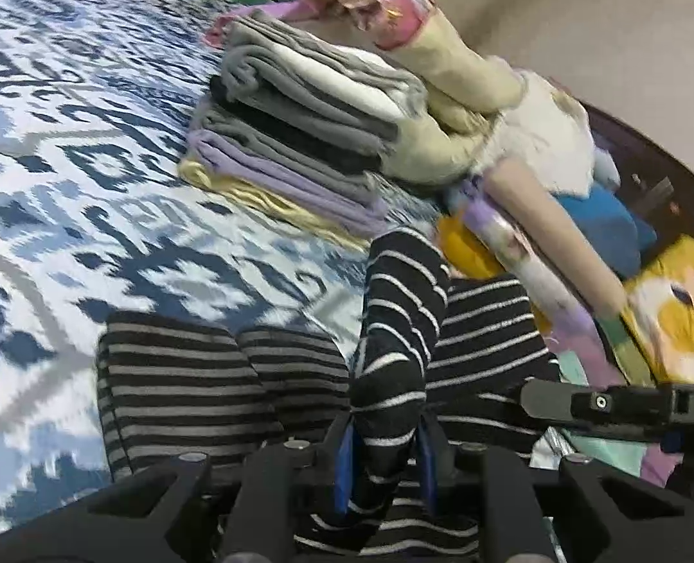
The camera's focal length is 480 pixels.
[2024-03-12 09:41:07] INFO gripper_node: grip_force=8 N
In terms of depth, which comes first from the camera: the blue-and-white patterned bed seen at (0, 172) or point (596, 72)?
=> the blue-and-white patterned bed seen at (0, 172)
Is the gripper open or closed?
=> The gripper is closed on a piece of striped fabric.
depth of point (592, 93) relative to point (23, 382), how much more
=> 45.8 in
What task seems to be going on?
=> The gripper seems to be folding or picking up laundry on a bed.
Pick the nearer of point (660, 158) and point (320, 298).
=> point (320, 298)
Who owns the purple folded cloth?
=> I can't tell from the photo who owns the purple folded cloth.
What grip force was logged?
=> The logged grip force was 8 N.
